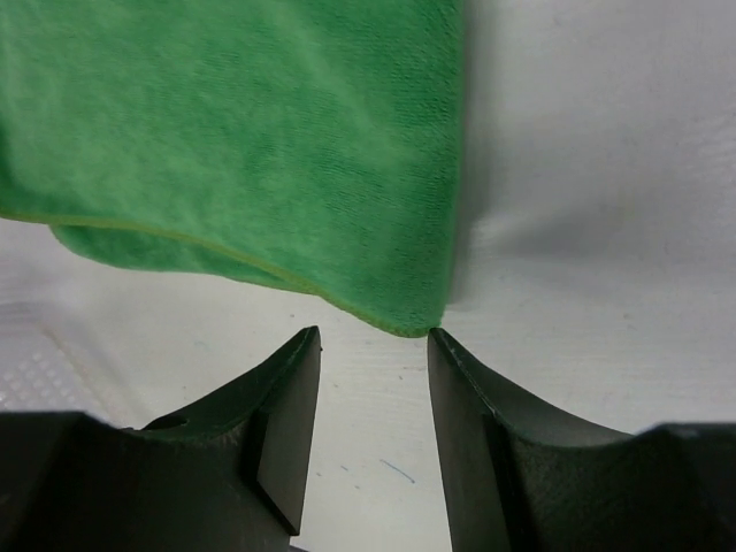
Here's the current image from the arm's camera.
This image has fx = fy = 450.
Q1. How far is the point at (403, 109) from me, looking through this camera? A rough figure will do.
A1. 5 inches.

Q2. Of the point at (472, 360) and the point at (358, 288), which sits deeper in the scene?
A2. The point at (358, 288).

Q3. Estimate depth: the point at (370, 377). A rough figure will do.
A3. 9 inches.

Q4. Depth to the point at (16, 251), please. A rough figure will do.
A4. 14 inches.

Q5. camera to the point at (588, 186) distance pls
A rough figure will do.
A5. 6 inches.

